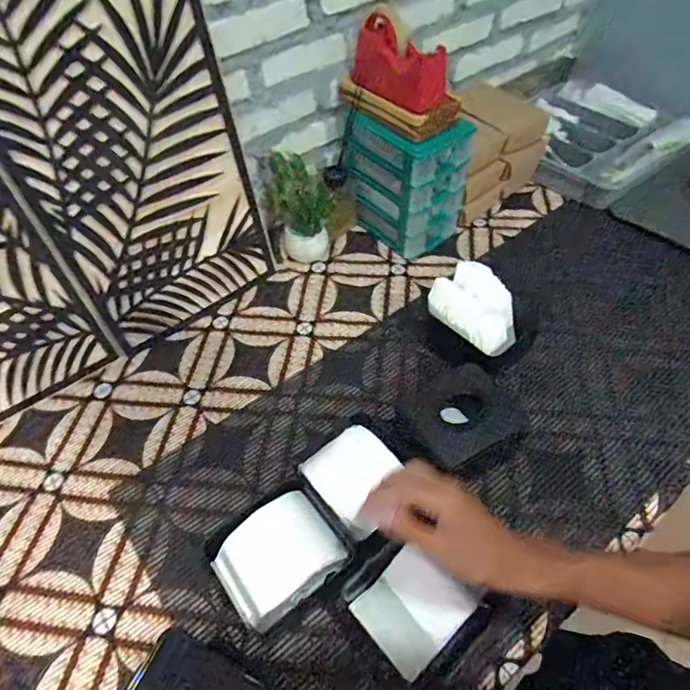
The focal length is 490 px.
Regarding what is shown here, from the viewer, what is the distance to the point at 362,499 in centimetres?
53.2

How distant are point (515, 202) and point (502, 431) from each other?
55.8 cm

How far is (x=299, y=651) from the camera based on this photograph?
1.675ft

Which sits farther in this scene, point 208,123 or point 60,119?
point 208,123

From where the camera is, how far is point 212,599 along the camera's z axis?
549 mm

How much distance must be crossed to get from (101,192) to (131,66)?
162mm

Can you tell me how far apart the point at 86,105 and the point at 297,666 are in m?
0.69

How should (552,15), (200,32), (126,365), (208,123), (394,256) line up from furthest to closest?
1. (552,15)
2. (394,256)
3. (126,365)
4. (208,123)
5. (200,32)

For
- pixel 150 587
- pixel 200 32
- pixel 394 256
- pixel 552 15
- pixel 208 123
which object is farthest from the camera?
pixel 552 15

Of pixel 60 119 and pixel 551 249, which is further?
pixel 551 249

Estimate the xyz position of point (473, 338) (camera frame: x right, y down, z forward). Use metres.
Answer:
(0.179, -0.009, 0.680)

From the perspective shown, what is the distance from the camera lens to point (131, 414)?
28.29 inches

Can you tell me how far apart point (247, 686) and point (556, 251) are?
87.9 cm

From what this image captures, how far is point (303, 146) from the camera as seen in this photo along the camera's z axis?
3.033 feet

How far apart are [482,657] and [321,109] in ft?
2.81

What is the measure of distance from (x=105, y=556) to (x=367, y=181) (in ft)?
2.38

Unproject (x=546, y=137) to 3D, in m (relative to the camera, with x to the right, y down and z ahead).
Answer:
(0.443, -0.458, 1.095)

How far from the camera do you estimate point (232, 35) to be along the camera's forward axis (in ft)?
2.27

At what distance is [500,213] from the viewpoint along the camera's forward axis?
99.8cm

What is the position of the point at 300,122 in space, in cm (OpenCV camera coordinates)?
(-8.2, -40.3, 88.8)

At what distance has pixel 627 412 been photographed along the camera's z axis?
2.250 ft

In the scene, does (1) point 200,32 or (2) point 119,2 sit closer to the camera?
(2) point 119,2

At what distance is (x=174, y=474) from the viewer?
0.65m
